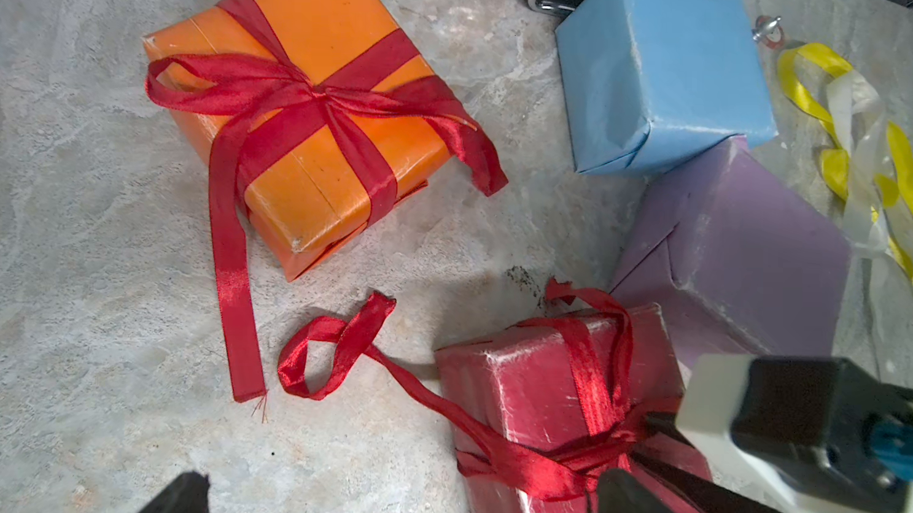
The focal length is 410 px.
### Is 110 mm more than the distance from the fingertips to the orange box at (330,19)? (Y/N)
N

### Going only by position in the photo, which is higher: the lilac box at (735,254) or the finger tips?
the lilac box at (735,254)

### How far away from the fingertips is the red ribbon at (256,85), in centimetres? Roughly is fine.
about 19 cm

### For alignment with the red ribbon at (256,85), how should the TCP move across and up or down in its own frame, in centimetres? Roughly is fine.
8 cm left, 6 cm up

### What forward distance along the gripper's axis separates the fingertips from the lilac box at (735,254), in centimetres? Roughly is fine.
about 19 cm

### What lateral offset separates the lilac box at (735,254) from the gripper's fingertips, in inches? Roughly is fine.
9 in right

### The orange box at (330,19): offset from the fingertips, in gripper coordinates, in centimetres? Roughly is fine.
4 cm left, 9 cm up, 21 cm forward

